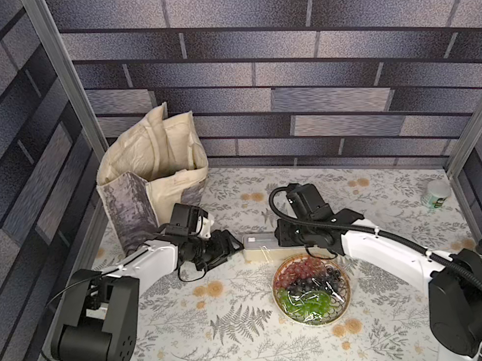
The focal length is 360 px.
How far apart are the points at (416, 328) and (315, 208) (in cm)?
44.8
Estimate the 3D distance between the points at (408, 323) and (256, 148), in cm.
70.2
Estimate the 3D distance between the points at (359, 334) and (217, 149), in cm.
72.7
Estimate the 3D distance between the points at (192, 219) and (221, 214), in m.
0.332
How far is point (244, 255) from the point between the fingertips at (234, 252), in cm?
6.2
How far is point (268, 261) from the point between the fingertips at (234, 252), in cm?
9.4
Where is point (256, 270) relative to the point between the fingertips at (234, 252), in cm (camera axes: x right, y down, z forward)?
5.7, 5.8, 5.1
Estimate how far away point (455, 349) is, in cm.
51.6
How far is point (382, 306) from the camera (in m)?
0.925
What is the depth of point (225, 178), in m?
1.212
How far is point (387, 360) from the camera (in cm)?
83.7
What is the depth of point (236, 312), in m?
0.914
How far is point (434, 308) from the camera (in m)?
0.508
